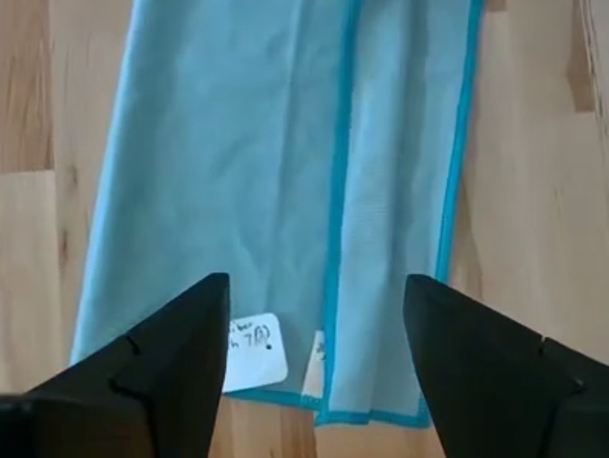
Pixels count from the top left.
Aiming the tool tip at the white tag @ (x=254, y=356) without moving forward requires 2 centimetres left and 11 centimetres down.
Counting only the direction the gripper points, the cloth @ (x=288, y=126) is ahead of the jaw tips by 18 centimetres.
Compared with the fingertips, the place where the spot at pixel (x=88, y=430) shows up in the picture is lower.
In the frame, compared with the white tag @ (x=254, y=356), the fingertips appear higher.
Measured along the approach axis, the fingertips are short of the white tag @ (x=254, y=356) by 12 centimetres.
